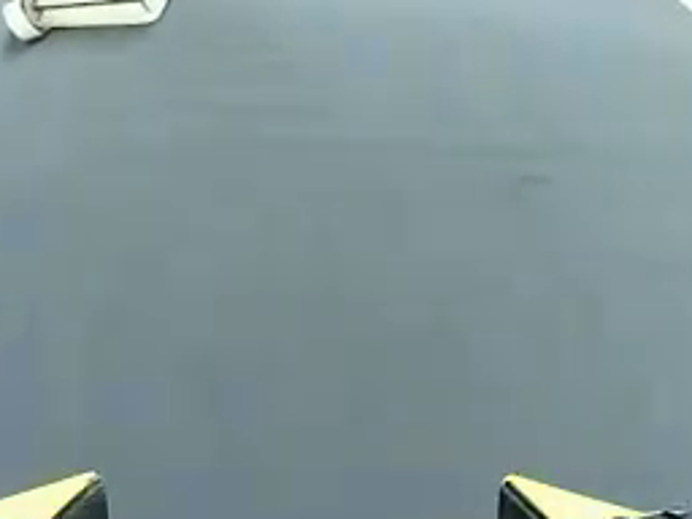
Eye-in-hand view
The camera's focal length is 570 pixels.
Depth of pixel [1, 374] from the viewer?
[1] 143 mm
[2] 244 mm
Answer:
[2]
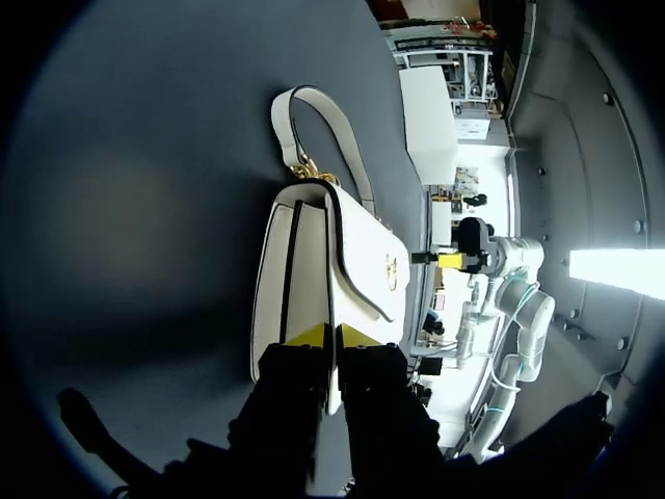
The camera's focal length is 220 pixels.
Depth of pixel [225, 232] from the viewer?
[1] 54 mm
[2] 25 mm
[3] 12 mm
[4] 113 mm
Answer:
[4]
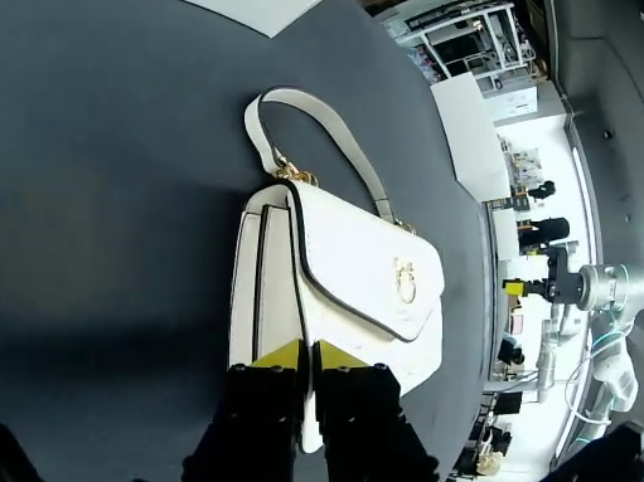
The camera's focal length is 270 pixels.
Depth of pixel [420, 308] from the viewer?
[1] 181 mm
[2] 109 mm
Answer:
[1]
